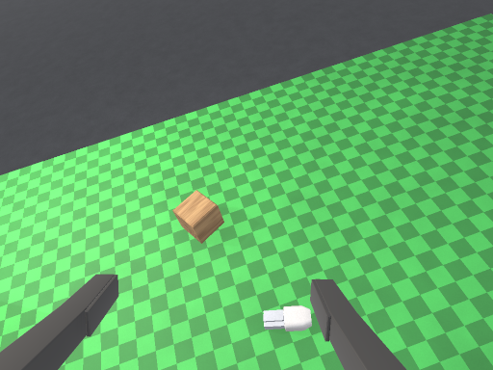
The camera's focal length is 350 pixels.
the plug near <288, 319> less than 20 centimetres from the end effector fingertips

Yes.

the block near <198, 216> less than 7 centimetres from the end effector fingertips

No.

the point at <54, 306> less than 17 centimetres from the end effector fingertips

No.

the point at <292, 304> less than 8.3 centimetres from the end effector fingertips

No.

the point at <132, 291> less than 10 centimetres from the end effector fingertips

No.

